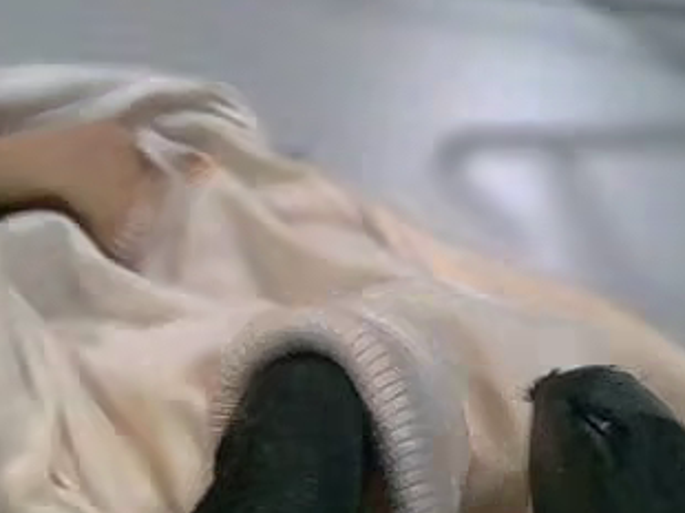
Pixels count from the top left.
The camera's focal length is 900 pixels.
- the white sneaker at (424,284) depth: Not visible.
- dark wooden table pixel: Not in frame.
- distance from camera to point (602,279): 0.182 metres.
- pixel of the ribbed hem: (418,438)
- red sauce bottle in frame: No.
